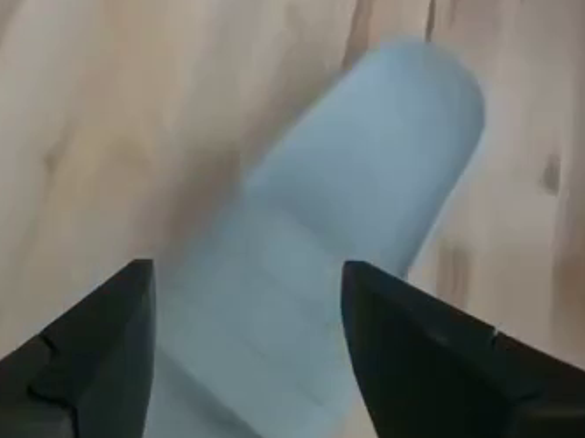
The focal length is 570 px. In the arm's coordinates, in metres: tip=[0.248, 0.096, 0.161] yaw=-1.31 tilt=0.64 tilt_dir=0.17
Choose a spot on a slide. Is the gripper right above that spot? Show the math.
Slide: at (326, 244)
Where the gripper would land: (213, 319)
Error right in the image ≈ 0.053 m
Error up in the image ≈ 0.036 m
Image right, in the arm's axes = (cos(yaw), sin(yaw)) = (cos(-1.31), sin(-1.31)) = (0.258, -0.966)
Image up, in the arm's axes = (-sin(yaw), cos(yaw)) = (0.966, 0.258)
Move = error right * image right + error up * image up = 0.053 * (0.258, -0.966) + 0.036 * (0.966, 0.258) = (0.048, -0.042) m
Goal = tip + move = (0.248, 0.096) + (0.048, -0.042) = (0.296, 0.054) m
Distance to move = sqrt(0.048^2 + (-0.042)^2) = 0.064 m
Lined up (within 0.02 m)? 0.064 >= 0.02, so no
